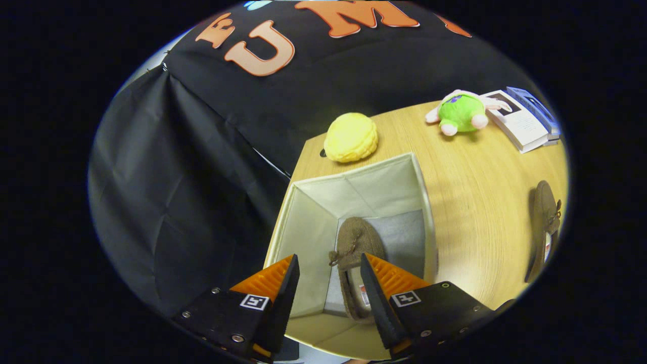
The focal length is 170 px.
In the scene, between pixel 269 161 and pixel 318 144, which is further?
pixel 269 161

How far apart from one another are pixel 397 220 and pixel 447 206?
107 mm

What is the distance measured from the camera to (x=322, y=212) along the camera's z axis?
0.977 ft

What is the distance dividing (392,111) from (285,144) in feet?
1.789

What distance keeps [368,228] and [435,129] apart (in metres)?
0.358

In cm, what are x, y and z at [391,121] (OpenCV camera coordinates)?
(20.9, -25.5, 48.2)

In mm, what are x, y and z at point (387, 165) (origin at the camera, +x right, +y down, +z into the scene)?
(69, -31, 184)

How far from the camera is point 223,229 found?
0.619m

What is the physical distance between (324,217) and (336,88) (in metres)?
0.535

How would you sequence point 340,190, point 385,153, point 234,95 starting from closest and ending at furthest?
point 340,190
point 385,153
point 234,95

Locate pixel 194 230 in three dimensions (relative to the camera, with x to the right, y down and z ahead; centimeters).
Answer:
(-56.6, 20.5, 51.1)

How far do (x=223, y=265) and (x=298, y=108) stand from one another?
2.840 feet

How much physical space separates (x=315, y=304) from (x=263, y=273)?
20.6 centimetres

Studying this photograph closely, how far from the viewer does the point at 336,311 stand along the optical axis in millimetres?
228

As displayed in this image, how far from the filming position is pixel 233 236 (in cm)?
64.6

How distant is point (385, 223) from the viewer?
0.963 ft

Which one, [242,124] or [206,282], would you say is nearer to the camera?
[206,282]

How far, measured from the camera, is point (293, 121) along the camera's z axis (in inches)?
26.78

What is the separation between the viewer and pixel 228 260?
59.1cm

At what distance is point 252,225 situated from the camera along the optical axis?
74.5 cm

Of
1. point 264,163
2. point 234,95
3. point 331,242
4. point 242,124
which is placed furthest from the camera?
point 264,163

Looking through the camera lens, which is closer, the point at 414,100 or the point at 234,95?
the point at 414,100

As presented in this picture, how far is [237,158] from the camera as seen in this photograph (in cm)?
70.0
